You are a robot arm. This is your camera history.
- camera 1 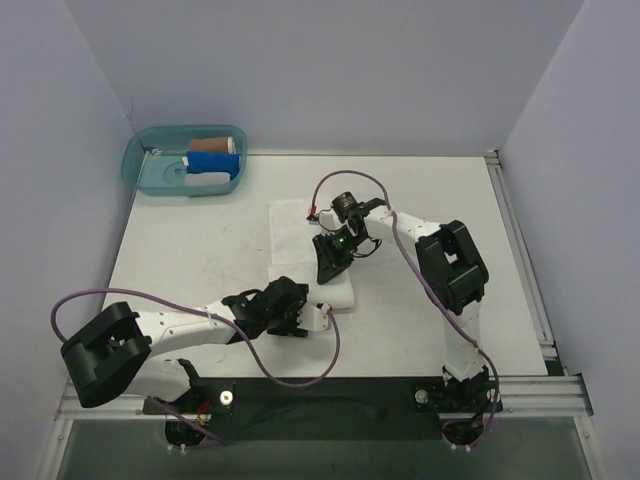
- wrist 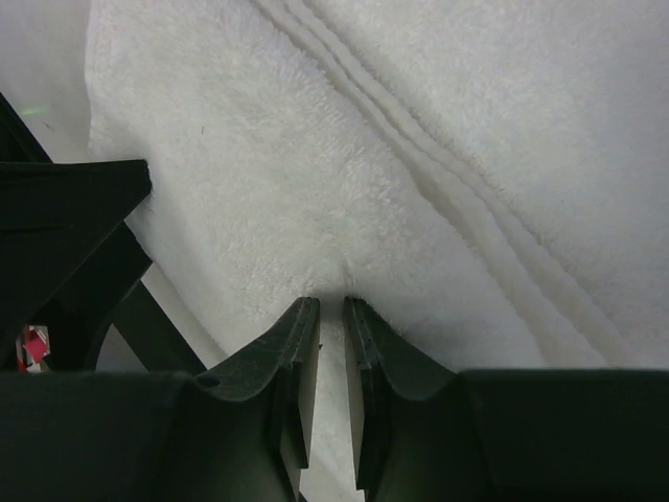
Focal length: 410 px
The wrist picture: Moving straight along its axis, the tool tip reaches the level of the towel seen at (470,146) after 25 mm.
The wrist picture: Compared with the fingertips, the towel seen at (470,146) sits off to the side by 46 mm to the right.
